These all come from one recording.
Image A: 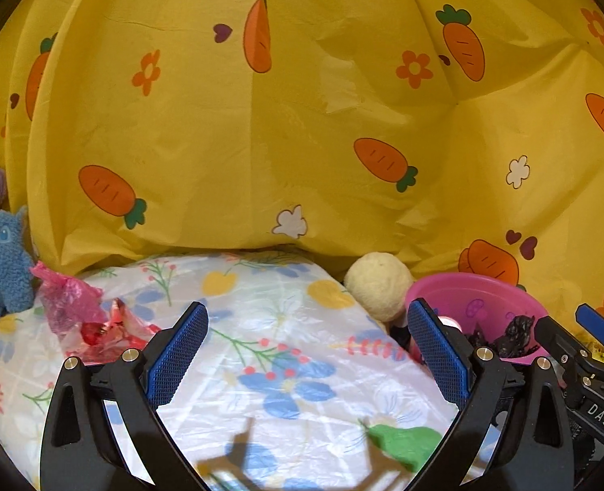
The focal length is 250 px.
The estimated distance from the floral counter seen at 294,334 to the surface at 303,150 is 29 centimetres.
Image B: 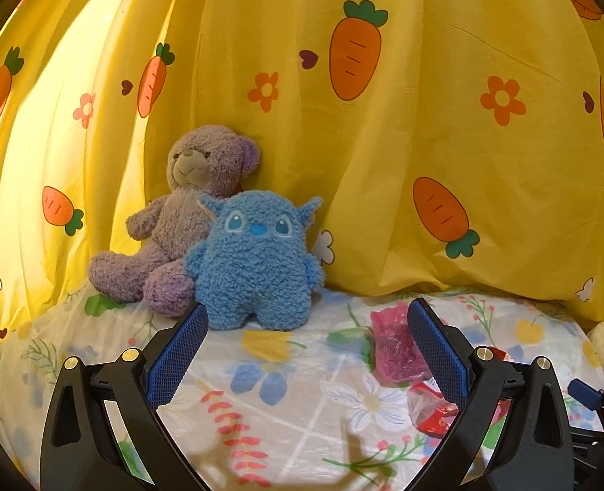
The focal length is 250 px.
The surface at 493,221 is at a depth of 32 centimetres.
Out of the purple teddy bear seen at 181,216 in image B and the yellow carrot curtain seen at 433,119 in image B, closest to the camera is the yellow carrot curtain.
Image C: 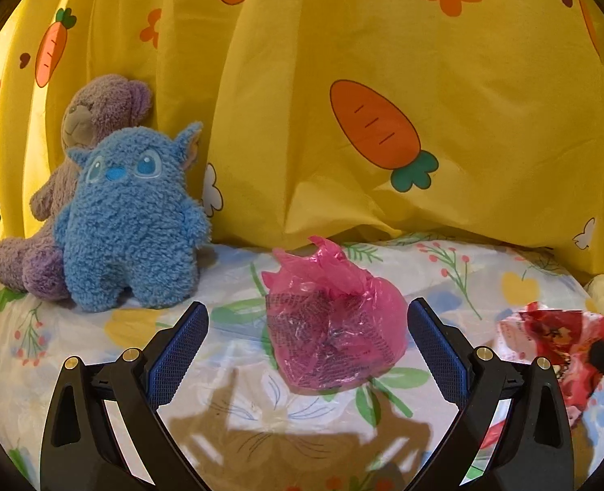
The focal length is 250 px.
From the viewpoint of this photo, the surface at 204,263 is 27 centimetres away.
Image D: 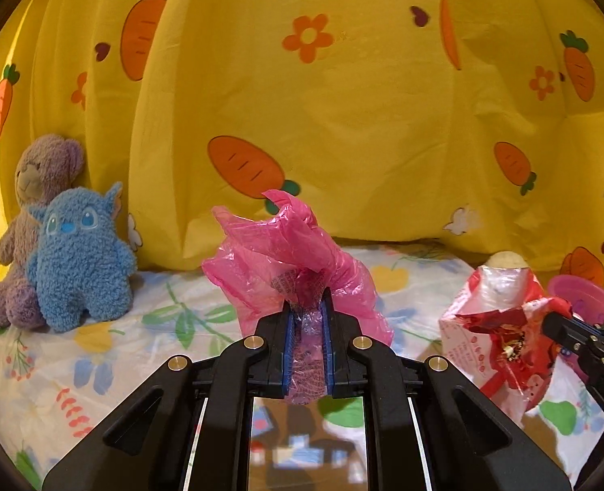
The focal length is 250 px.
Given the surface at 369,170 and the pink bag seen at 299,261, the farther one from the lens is the surface at 369,170.
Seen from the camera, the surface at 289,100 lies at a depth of 32 centimetres.
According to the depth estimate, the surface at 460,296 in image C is 24 centimetres from the camera.
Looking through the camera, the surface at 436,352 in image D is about 25 centimetres away.
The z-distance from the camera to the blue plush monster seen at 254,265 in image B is 31 centimetres.
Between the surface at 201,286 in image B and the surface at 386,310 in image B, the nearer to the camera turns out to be the surface at 386,310 in image B.
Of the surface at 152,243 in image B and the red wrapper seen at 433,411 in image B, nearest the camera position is the red wrapper seen at 433,411 in image B.
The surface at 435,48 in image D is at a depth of 20 centimetres.
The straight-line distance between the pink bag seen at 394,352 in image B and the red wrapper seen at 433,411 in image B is 9 centimetres.
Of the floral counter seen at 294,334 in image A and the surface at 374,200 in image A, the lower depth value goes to the floral counter seen at 294,334 in image A.
